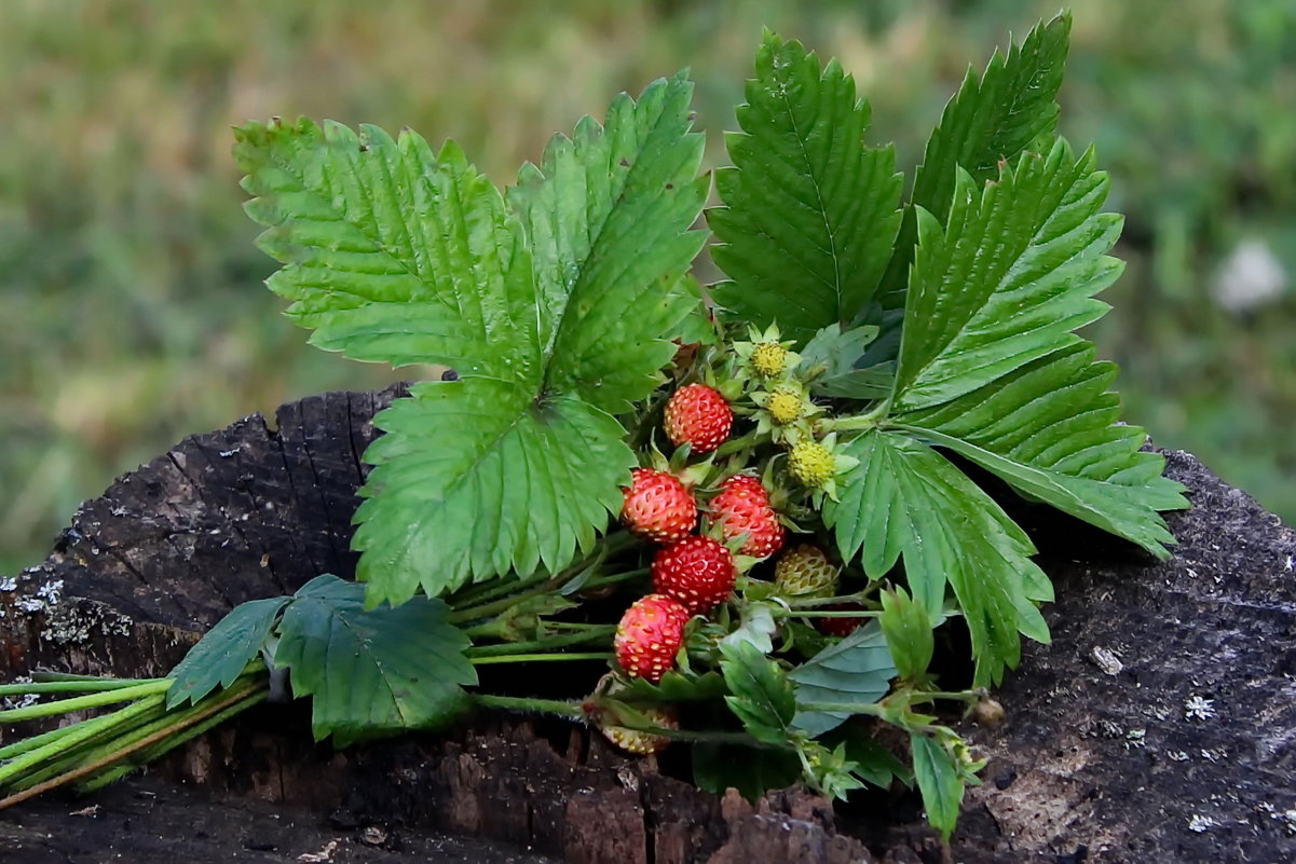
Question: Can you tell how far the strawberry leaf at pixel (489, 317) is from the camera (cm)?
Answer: 35.4

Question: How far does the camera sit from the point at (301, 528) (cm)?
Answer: 40.0

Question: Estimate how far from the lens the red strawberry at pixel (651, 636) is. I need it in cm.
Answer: 33.9

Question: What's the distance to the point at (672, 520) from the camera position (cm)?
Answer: 34.9

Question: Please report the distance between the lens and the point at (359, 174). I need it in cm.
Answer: 35.4

